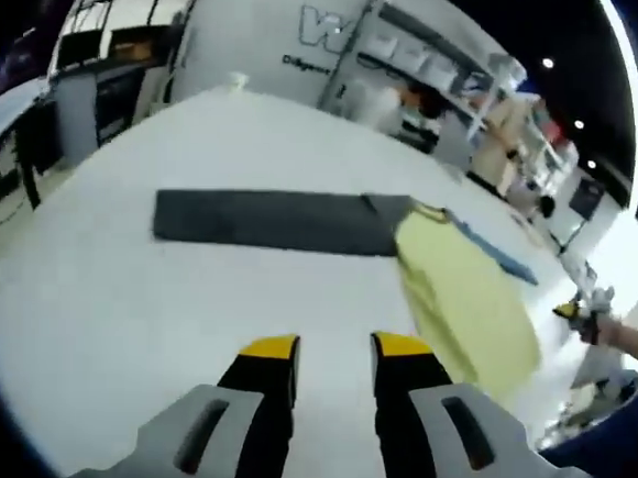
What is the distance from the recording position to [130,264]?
16.4 cm

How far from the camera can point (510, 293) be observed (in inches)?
14.60

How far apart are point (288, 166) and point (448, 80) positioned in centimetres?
230.9

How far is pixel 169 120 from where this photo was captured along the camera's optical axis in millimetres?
392

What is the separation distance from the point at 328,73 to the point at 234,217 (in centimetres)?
255.7

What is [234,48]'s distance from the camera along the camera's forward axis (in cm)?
168.9

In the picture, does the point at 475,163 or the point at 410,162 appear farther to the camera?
the point at 475,163

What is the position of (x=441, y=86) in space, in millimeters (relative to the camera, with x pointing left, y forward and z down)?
(-1188, 1696, -1489)

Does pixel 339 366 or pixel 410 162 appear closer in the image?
pixel 339 366

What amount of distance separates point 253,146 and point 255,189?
0.154m

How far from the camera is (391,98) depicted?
117.9 cm

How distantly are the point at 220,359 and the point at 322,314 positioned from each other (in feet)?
0.333

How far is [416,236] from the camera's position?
373 millimetres

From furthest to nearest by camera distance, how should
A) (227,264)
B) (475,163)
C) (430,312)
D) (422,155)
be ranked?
1. (475,163)
2. (422,155)
3. (430,312)
4. (227,264)

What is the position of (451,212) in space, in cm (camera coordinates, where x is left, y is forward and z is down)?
(-33.1, 51.8, -6.4)

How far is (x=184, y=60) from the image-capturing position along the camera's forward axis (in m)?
1.559

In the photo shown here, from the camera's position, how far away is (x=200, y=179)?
0.945ft

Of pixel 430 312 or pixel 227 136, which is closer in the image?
pixel 430 312

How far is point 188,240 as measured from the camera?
0.212m

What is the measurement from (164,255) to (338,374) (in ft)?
0.620

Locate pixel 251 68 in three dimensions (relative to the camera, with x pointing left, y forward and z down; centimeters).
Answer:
(73.7, 192.1, -178.7)

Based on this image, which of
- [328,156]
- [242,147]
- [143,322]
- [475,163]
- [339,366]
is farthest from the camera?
[475,163]

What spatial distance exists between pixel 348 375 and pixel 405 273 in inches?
6.63
